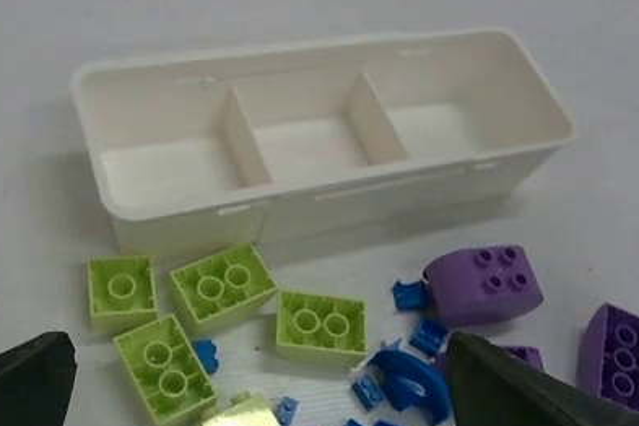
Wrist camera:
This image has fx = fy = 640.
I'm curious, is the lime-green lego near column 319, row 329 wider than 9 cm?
No.
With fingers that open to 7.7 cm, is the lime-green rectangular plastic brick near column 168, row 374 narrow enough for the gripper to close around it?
Yes.
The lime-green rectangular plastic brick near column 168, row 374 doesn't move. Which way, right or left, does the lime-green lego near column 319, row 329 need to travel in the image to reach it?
Left.
